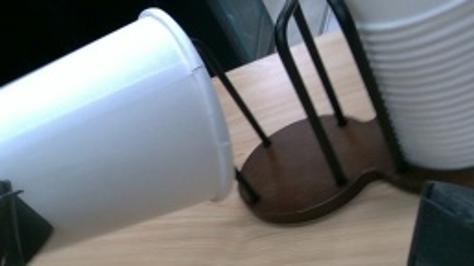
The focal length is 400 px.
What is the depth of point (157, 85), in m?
0.125
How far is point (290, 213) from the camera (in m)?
0.277
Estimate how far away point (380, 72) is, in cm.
21.0
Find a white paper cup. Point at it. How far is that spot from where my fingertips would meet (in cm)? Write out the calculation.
Where the fingertips would meet: at (211, 194), depth ~ 11.2 cm
White paper cup: at (100, 132), depth ~ 12.3 cm
Forward = object depth - fingertip depth = 12.3 - 11.2 = 1.1 cm
Right of the fingertips ~ -3.3 cm
Down from the fingertips ~ -1.9 cm
Distance = sqrt(forward**2 + right**2 + down**2) = sqrt(1.1**2 + (-3.3)**2 + (-1.9)**2) = 4.0 cm
